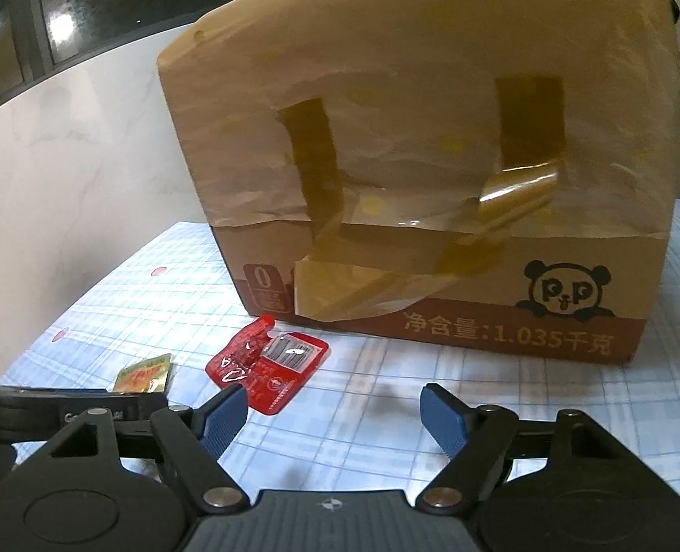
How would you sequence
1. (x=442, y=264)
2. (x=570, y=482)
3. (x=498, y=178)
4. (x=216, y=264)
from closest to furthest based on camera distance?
(x=570, y=482) → (x=498, y=178) → (x=442, y=264) → (x=216, y=264)

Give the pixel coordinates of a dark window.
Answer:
(35, 16)

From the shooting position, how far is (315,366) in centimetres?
23.6

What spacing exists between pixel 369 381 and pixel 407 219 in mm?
98

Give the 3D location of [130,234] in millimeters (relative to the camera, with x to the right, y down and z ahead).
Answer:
(-634, -133, 1004)

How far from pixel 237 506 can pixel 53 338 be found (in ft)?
1.518

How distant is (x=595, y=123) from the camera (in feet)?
0.395

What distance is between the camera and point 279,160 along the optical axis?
206mm

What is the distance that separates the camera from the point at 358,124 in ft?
0.565

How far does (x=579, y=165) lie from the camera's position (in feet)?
0.438

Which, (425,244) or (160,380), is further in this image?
(160,380)

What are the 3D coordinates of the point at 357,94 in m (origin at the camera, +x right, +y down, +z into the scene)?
(0.008, -0.087, 0.164)

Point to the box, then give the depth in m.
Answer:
[435,141], 0.160 m

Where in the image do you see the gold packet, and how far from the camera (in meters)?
(145,374), 0.256 meters

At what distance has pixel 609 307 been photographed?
16.1 cm

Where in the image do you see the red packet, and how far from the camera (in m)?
[270, 367], 0.239 m

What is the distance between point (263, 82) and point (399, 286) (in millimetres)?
130

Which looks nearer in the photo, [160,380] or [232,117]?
[232,117]

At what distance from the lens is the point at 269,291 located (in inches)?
10.76

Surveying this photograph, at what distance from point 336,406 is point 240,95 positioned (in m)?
0.188

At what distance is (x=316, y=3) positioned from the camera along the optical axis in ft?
0.466
